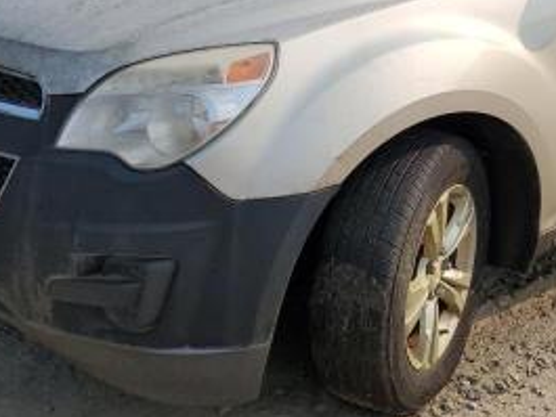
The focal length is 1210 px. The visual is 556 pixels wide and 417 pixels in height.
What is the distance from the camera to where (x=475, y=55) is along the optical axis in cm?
314

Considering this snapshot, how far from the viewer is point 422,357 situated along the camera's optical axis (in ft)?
10.8

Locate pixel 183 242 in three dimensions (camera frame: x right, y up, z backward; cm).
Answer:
(-21, -7, -277)

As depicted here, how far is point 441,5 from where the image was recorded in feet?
10.3

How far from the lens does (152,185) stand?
108 inches

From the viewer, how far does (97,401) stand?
347 cm

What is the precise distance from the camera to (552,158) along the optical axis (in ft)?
11.3

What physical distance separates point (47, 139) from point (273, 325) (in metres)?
0.68

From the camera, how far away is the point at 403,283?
303 cm

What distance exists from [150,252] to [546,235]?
1.33 m

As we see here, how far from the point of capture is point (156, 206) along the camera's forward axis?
275 cm

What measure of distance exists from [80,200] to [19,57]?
41 cm

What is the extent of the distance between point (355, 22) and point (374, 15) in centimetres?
7

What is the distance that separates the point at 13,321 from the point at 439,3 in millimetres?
1322

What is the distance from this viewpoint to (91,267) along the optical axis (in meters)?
2.81

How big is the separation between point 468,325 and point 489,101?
681mm

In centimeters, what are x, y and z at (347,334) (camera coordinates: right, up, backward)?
(17, -31, -305)

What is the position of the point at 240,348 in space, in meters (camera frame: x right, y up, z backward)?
(-0.08, -0.32, -2.89)
